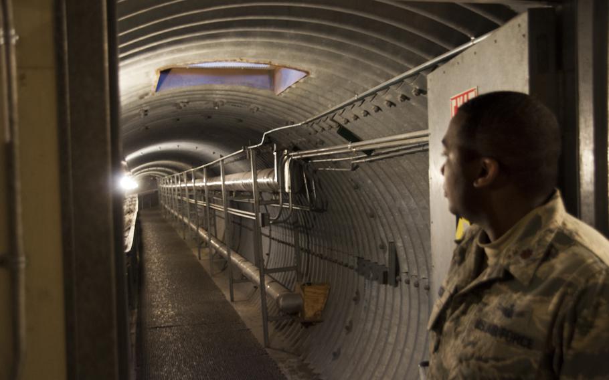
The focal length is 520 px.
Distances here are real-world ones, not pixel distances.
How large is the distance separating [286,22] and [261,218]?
165 inches

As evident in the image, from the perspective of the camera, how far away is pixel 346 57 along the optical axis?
15.7 feet

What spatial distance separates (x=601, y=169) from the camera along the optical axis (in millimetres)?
2434

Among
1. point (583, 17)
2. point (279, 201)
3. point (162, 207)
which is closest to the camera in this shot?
point (583, 17)

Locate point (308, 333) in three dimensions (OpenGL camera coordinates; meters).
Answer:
(0.07, -2.25, -8.14)

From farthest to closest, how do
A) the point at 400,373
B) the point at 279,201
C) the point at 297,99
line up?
the point at 279,201 → the point at 297,99 → the point at 400,373

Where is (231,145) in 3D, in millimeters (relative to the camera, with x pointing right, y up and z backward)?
(-1787, 1086, -12695)

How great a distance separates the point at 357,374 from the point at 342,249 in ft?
6.04

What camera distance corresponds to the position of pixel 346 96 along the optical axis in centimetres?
570

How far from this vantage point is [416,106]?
4.47 metres

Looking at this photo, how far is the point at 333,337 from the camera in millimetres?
7375

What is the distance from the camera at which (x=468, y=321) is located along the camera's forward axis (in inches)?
70.3

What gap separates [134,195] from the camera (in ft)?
73.7

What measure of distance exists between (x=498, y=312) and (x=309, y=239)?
7391 millimetres

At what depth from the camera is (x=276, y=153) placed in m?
7.72

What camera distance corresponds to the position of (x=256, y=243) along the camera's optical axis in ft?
28.2

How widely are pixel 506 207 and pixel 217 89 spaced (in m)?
5.96

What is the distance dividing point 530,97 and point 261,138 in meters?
8.72

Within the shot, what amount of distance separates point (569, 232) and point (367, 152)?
397cm

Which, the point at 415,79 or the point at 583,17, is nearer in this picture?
the point at 583,17

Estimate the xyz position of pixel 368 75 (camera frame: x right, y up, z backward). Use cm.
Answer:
(60, 107, -489)

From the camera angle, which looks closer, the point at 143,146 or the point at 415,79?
the point at 415,79

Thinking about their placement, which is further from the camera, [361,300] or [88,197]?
[361,300]
